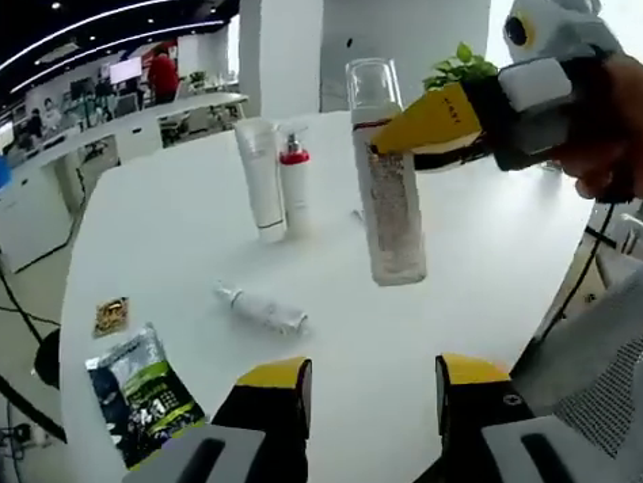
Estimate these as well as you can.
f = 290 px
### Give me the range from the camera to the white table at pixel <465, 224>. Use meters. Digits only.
0.449

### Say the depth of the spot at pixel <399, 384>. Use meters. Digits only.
0.236

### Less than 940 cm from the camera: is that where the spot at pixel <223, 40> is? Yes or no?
yes

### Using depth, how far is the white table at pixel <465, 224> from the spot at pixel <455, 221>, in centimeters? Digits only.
2.0

